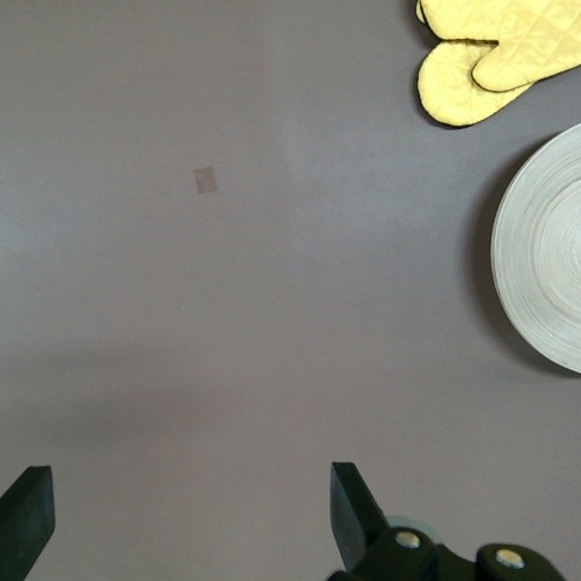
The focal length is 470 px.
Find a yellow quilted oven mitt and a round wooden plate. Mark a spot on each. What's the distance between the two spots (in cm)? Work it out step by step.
Yellow quilted oven mitt: at (498, 50), depth: about 52.1 cm
Round wooden plate: at (559, 256), depth: about 54.4 cm
Difference in the image plane: about 24.4 cm
Depth difference = 54.4 - 52.1 = 2.3 cm
Straight-line distance = sqrt(difference in the image plane^2 + depth difference^2) = sqrt(24.4^2 + 2.3^2) = 24.5 cm
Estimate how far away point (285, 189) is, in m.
0.568
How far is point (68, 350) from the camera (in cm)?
59.8
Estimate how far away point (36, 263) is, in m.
0.591
